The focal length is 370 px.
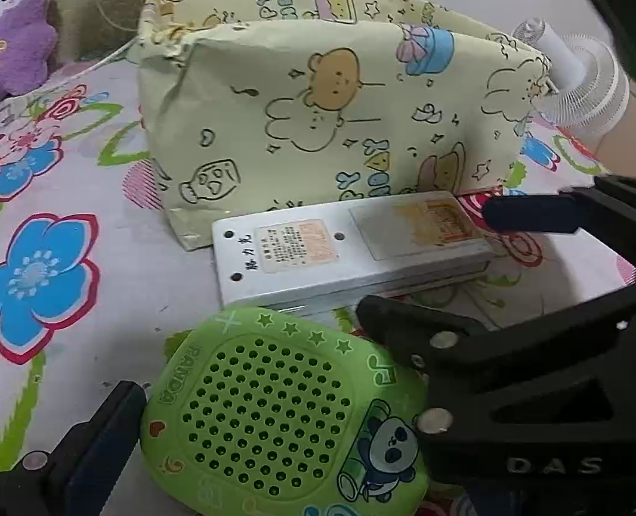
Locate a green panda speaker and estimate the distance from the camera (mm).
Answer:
[272,420], 101 mm

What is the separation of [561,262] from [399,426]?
0.156 meters

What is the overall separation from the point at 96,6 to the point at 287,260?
50.5cm

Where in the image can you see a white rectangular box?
(343, 247)

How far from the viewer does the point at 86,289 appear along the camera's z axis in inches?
5.62

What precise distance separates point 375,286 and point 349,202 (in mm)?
41

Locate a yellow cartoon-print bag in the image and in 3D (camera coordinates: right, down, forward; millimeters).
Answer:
(343, 103), at (10, -56, 125)

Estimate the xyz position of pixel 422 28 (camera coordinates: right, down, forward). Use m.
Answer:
(0.041, -0.087, 0.115)

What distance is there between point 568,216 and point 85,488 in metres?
0.193

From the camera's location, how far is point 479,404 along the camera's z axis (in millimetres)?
69

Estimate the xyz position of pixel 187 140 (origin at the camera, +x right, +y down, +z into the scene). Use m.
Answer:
(-0.043, -0.040, 0.113)

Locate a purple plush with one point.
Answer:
[8,26]

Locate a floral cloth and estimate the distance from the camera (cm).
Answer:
(33, 283), 14.0 cm

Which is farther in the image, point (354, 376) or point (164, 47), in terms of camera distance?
point (354, 376)

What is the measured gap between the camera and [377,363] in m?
0.115

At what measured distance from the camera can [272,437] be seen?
96mm

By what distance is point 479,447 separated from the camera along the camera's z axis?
6.0 cm

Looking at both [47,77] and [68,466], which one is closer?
[68,466]

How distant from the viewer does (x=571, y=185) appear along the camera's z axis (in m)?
0.248

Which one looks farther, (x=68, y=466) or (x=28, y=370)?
(x=28, y=370)

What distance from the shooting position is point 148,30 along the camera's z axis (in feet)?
0.318

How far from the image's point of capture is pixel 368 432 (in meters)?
0.099
